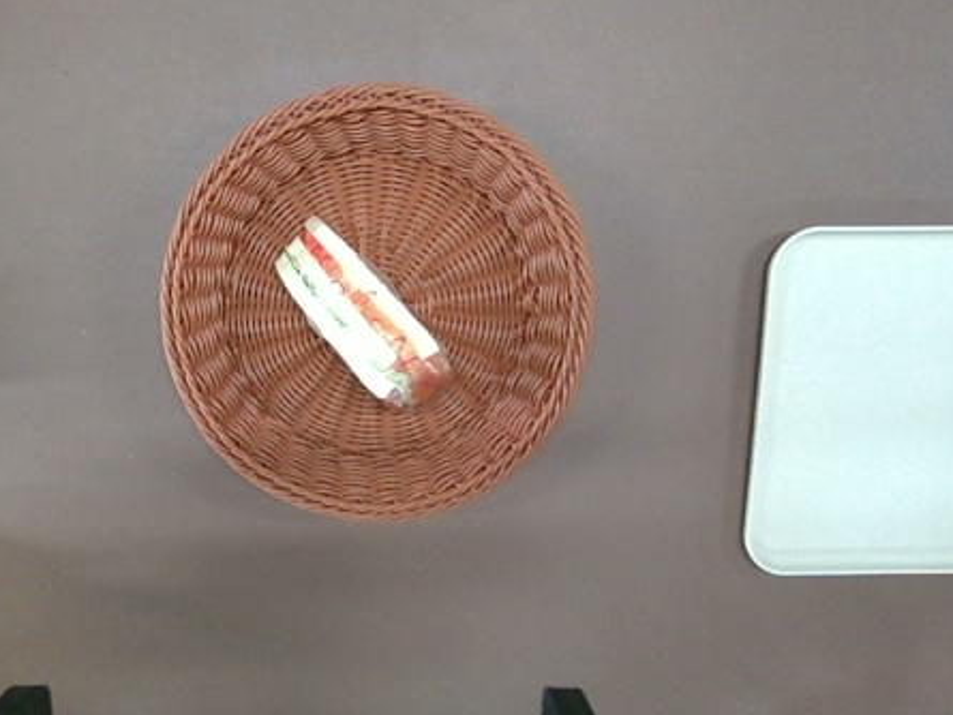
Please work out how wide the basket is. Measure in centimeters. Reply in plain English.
My estimate is 29.2 centimetres.
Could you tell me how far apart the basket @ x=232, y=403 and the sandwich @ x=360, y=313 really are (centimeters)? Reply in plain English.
I get 13.5 centimetres.
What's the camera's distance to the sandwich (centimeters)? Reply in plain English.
Around 52.1 centimetres.
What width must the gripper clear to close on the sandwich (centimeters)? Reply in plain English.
5.1 centimetres or so.
